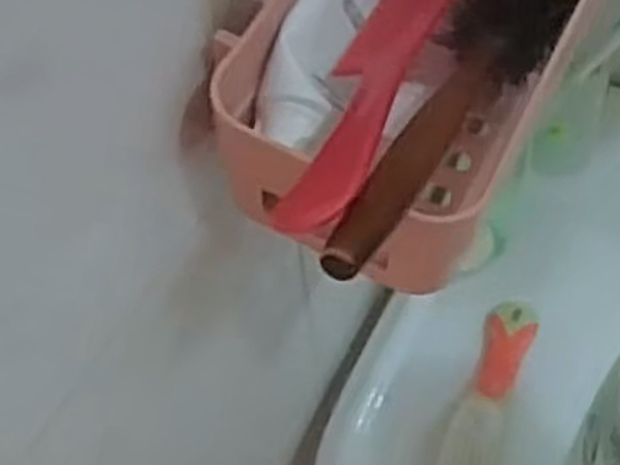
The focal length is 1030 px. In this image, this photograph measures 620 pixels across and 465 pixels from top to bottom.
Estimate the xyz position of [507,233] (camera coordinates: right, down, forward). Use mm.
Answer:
(141, 1, 726)

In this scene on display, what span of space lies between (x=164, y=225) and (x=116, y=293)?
0.04 meters

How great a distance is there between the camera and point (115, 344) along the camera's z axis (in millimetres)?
425

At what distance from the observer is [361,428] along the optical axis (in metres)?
0.65

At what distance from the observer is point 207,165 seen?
0.44m

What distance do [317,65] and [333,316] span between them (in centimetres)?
28.0

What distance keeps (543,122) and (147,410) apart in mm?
362

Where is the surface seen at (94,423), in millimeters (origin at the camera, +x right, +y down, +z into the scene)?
(-88, 79, 438)

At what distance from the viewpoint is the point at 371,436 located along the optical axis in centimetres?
64.4

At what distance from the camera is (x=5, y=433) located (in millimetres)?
377

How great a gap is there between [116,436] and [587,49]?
41.3 centimetres

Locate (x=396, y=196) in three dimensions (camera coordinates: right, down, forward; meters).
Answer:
(0.029, -0.012, 0.338)

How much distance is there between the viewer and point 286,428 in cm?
67.0

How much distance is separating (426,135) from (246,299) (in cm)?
21.1

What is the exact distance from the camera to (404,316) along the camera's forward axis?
2.300ft

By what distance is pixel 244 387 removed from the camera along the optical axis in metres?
0.58

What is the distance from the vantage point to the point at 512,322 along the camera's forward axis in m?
0.67

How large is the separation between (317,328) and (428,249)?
24.6cm
